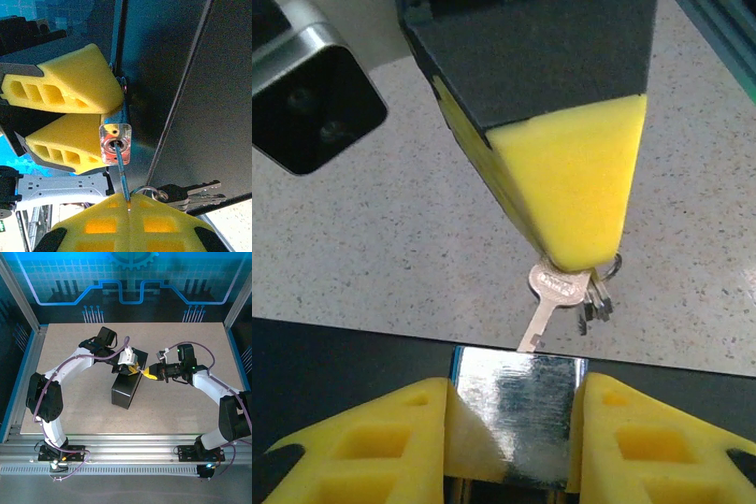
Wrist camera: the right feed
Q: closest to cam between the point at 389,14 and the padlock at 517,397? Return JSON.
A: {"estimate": "padlock at 517,397"}
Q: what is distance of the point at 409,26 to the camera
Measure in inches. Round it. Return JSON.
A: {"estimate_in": 4}
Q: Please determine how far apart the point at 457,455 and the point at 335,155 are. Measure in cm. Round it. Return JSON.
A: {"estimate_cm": 12}
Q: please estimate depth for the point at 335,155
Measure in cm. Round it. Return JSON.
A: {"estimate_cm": 15}
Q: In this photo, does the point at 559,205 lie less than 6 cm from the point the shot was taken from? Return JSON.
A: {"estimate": false}
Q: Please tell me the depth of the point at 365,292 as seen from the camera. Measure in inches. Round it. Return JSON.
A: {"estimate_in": 13}
